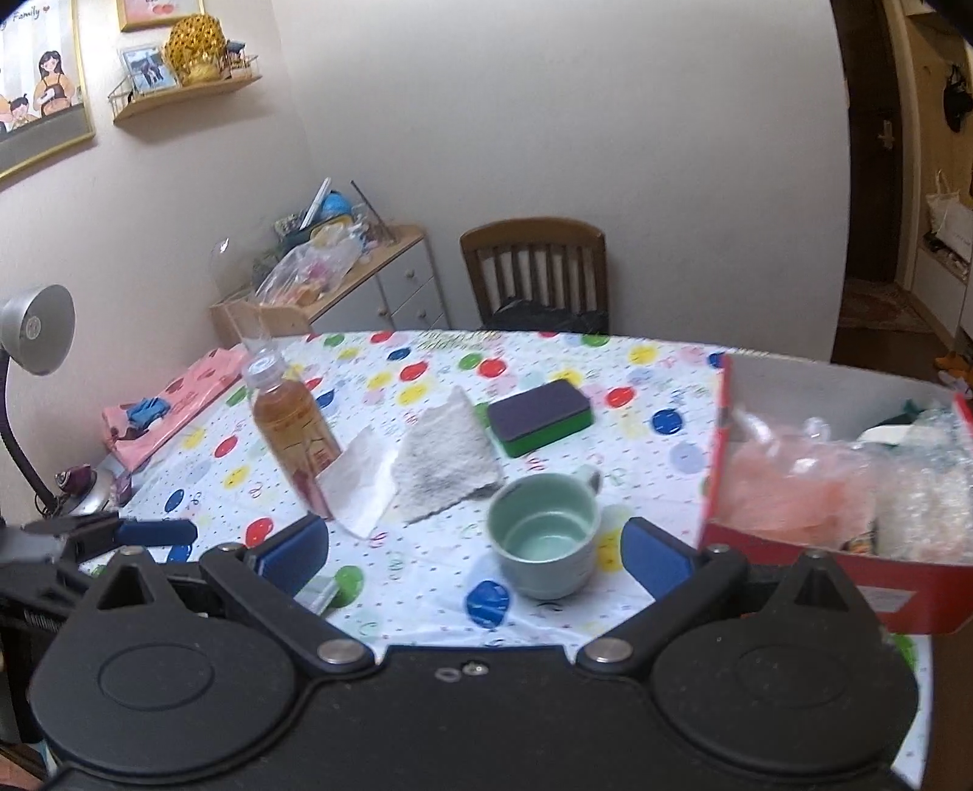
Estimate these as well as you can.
With the box near (856, 397) as the reference, the green cup lies to the left in the picture.
For the box near (856, 397) to get to the white fluffy cloth near (447, 460), it must be dragged across the image to the left.
Along the image's vertical axis, the box near (856, 397) is displaced from the green cup in this direction: up.
